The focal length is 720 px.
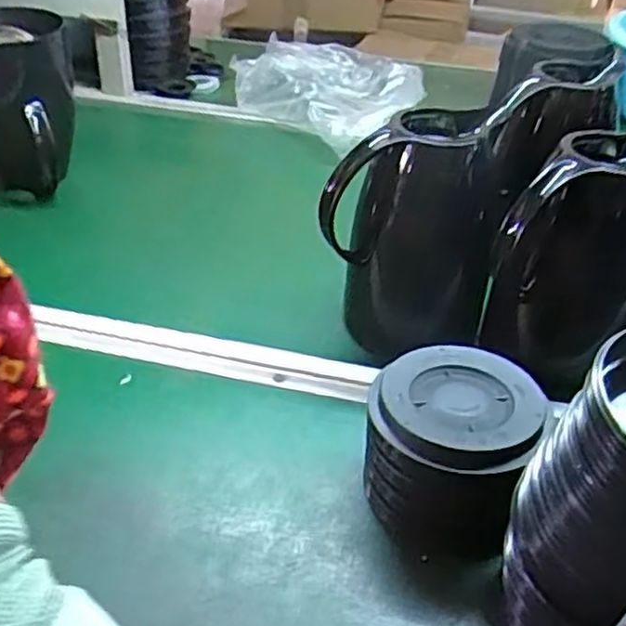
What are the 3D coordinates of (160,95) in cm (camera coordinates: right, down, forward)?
(-24.0, -34.2, 112.9)

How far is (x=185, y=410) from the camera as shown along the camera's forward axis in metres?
0.59

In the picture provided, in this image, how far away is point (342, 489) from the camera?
526mm

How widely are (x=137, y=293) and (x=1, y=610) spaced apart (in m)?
0.91

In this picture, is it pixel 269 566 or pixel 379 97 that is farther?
pixel 379 97

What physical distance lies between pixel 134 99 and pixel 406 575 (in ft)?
2.87

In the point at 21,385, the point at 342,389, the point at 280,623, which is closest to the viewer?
the point at 21,385

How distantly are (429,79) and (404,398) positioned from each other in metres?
0.72

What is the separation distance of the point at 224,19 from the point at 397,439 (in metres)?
1.50

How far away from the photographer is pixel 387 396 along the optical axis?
48.7cm

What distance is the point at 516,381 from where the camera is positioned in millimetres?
507

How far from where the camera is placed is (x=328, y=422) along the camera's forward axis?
1.901ft

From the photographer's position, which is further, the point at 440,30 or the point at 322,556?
the point at 440,30

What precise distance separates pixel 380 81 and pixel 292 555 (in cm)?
78.3

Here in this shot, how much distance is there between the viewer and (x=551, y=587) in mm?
387

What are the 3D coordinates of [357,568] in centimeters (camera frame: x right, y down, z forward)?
(2.9, 16.9, 47.7)

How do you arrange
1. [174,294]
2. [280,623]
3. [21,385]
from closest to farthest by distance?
[21,385] < [280,623] < [174,294]

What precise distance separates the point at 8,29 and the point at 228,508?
1.997 feet

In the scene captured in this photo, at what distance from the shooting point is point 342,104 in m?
1.03

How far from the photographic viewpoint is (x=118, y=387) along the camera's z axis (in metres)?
0.60

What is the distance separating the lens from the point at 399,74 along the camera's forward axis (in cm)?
105.4

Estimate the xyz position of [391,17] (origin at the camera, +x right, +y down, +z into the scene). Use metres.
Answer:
(0.204, -0.768, 1.869)

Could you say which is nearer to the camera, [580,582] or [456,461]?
[580,582]
